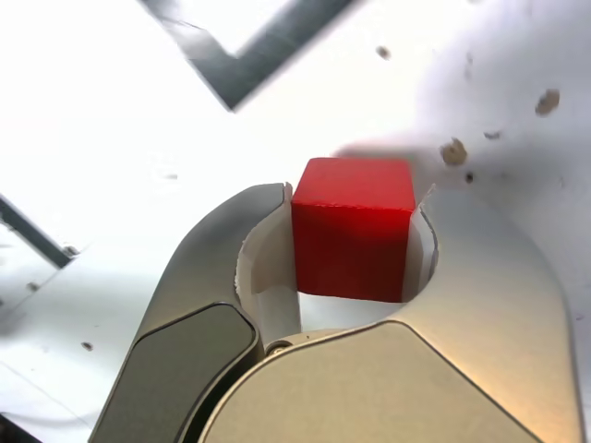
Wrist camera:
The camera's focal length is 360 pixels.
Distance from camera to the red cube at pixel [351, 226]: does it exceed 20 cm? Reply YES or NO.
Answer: NO
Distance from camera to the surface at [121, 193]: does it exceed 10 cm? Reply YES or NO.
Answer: YES
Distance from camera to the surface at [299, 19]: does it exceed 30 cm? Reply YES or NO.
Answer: NO
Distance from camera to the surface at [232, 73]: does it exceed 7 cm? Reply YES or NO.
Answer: YES
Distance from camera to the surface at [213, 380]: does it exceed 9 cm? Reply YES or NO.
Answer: NO
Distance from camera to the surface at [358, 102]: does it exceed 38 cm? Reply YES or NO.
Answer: NO
